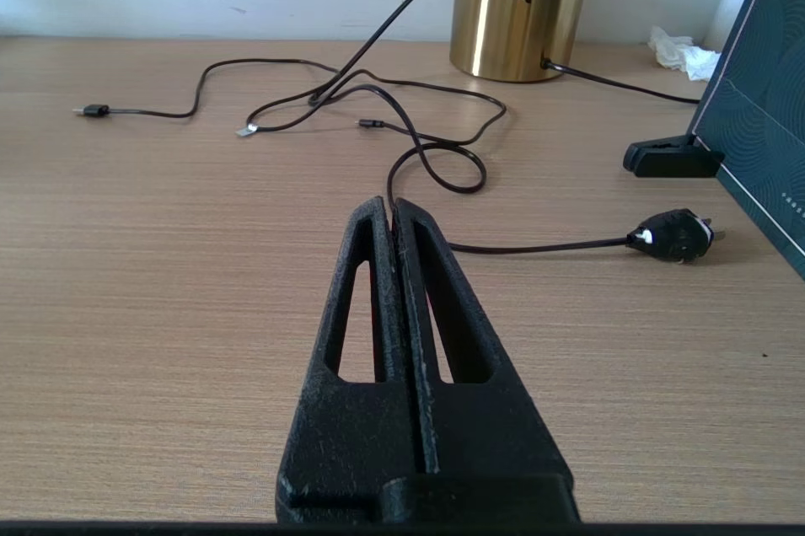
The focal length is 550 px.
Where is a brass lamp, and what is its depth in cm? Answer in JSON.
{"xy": [518, 9], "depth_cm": 50.1}
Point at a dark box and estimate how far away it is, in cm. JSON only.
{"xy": [796, 141], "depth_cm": 34.4}
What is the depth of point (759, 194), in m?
0.374
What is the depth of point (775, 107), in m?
0.364
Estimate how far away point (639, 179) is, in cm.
41.9
